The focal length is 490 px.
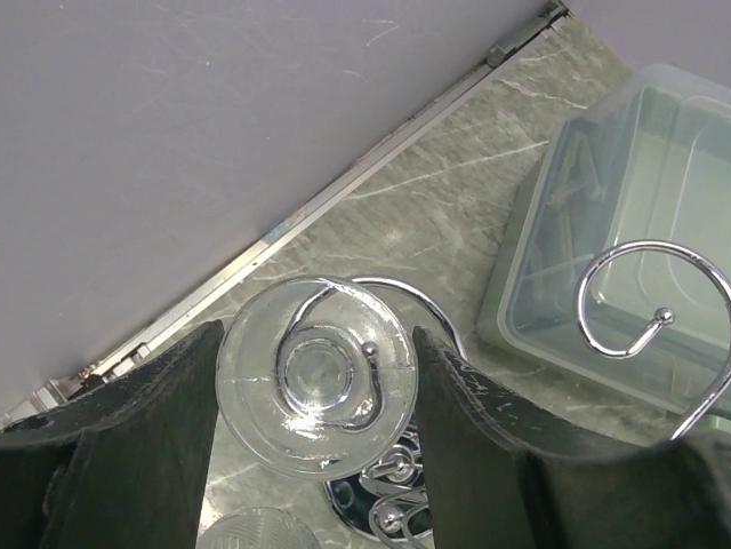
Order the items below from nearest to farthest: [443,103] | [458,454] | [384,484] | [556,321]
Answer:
[458,454]
[556,321]
[384,484]
[443,103]

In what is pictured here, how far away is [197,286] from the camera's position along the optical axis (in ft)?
1.629

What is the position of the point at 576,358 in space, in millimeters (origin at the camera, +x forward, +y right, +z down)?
(390, 164, 65)

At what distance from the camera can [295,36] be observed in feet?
0.901

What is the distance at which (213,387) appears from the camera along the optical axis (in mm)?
123

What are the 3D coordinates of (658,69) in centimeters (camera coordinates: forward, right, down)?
(34.6, 20.1, -14.1)

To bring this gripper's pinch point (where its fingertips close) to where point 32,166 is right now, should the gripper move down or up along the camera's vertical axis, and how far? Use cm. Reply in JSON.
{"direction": "up", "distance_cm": 6.7}

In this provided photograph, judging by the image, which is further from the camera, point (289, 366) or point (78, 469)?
point (289, 366)

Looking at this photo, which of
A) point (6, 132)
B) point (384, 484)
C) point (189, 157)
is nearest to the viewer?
point (6, 132)

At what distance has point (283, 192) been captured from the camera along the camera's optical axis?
0.466 meters

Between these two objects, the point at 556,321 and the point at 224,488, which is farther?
the point at 224,488

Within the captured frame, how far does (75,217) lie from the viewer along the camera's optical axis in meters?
0.264

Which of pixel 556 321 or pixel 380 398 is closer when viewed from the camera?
pixel 380 398

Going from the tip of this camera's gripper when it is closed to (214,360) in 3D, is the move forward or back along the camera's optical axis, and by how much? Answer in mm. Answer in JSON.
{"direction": "back", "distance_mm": 24}

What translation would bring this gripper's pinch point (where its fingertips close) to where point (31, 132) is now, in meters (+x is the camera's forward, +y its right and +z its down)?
(0.048, -0.125, -0.077)

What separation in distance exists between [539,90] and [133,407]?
593mm

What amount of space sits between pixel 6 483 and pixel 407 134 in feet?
1.739

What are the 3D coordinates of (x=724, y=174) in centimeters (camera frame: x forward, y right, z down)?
(32.9, 23.3, -6.5)

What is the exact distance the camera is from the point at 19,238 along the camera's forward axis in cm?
24.3

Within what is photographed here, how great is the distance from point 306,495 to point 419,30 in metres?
0.414

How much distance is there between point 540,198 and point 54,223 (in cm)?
35.8

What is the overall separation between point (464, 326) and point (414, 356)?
381 mm

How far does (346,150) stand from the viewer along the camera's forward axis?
1.630ft

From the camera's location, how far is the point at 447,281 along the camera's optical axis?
513 mm

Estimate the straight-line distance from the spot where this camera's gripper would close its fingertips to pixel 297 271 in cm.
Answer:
35.5

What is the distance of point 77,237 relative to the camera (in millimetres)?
280

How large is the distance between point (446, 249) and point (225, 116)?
293 millimetres
